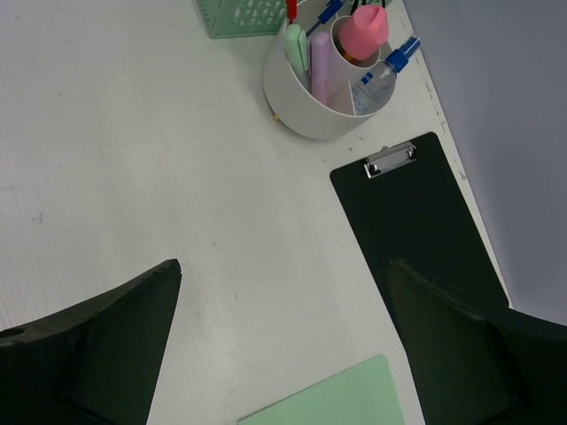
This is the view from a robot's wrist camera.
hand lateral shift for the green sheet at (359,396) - 8.9 cm to the right
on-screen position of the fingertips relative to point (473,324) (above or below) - above
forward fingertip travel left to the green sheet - 3.4 cm
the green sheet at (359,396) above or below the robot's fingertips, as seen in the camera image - below
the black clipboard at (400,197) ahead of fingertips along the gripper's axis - 27.2 cm
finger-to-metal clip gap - 39.2 cm
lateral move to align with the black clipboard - 16.8 cm to the right
